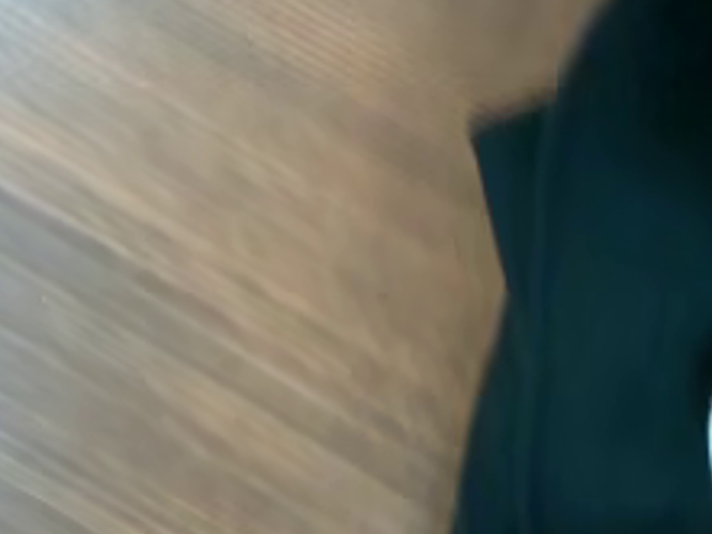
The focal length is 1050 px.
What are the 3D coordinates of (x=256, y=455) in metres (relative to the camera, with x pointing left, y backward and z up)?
(0.025, -0.260, -0.047)

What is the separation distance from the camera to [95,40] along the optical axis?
0.245 metres

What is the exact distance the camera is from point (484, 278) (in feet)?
0.818

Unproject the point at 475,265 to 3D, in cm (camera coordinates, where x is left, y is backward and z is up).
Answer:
(-2.8, -24.9, 0.0)

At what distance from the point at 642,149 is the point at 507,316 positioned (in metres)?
0.049

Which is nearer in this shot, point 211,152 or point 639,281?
point 639,281

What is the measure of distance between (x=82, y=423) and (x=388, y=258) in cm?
8.7

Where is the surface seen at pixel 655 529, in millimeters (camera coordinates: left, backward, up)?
(-63, -221, -55)

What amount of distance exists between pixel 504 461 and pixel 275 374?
0.195ft

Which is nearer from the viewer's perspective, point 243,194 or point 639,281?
point 639,281

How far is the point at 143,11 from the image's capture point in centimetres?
24.3

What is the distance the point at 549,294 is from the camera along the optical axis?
0.219 metres

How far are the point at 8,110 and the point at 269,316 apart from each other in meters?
0.080

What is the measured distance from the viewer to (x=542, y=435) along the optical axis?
0.223 m

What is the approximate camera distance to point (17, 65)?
0.809ft

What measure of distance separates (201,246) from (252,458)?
0.054 metres

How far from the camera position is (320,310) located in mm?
253

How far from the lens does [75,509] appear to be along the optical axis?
26.5 cm

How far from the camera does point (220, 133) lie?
0.247m

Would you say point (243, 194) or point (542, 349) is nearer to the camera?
point (542, 349)

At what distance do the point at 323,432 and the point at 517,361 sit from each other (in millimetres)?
55
